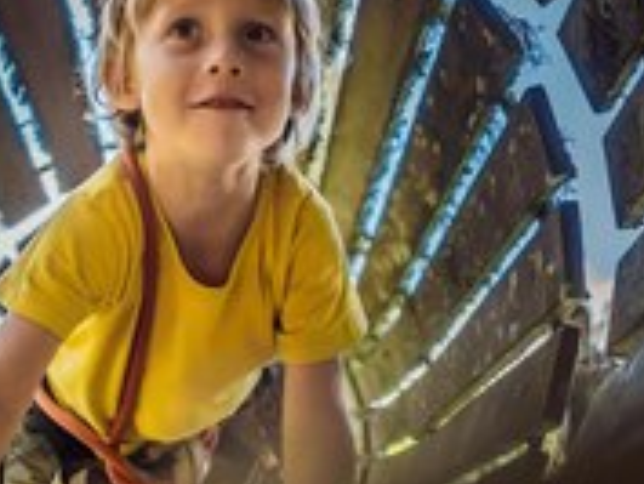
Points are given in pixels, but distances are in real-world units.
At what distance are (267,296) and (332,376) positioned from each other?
0.12 m

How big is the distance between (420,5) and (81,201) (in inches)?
26.2

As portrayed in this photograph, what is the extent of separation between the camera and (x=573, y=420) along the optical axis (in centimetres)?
148

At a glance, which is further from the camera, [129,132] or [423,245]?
[423,245]

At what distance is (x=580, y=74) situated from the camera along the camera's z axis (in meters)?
1.66

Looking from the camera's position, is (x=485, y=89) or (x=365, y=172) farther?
(x=365, y=172)

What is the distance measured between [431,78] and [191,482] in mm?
696

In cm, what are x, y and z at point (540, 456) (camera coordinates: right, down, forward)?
(22, 21, 151)

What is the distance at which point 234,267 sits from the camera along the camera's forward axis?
1.71 meters

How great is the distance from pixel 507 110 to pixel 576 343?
0.39m

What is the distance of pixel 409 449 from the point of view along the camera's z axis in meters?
2.54

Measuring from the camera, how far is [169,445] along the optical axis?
187 centimetres

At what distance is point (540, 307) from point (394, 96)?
2.16ft

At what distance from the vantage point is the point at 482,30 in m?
1.92

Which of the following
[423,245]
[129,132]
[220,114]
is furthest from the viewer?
[423,245]

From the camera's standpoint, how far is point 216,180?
167 centimetres

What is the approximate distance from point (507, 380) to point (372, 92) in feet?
2.19

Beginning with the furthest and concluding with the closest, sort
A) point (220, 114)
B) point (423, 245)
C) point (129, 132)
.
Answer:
point (423, 245)
point (129, 132)
point (220, 114)

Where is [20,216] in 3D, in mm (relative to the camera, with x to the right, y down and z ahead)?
(-583, -49, 2881)

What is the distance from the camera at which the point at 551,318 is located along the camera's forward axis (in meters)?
1.67

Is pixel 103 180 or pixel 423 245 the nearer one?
pixel 103 180

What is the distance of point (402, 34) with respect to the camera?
2.21 meters

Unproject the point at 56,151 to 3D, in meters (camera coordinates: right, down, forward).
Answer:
(-0.51, -0.17, 2.87)
